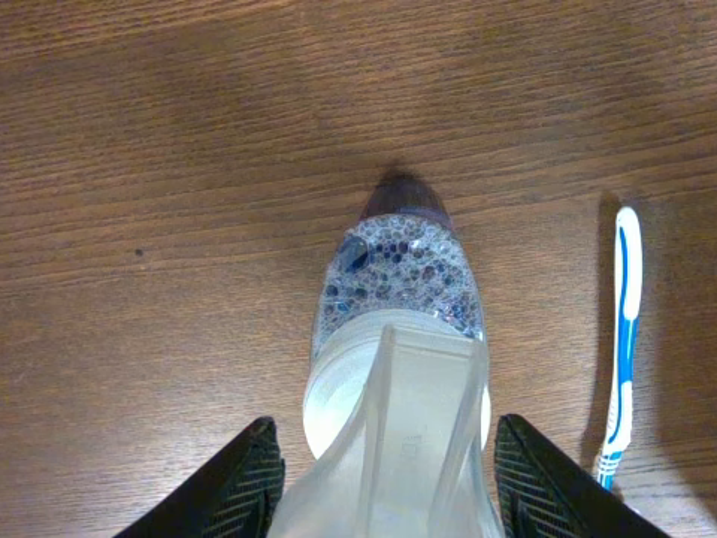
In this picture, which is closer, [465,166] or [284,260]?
[465,166]

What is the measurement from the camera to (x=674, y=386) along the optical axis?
0.222m

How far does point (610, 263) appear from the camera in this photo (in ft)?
0.691

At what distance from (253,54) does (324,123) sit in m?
0.041

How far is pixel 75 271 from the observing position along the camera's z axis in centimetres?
24.8

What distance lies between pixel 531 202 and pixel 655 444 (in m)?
0.140

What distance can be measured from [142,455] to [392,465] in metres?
0.238

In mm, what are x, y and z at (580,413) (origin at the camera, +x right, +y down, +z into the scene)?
(110, 71, 232)

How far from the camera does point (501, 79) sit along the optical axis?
0.197 metres

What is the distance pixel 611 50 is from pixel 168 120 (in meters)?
0.191

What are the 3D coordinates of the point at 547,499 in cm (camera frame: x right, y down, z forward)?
(2.6, 3.2, 6.4)

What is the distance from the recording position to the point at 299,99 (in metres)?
0.211

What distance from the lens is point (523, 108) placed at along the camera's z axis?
19.9cm

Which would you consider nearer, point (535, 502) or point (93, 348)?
point (535, 502)

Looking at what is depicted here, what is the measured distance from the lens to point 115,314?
25.1 cm

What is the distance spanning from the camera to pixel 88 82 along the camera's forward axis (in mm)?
222
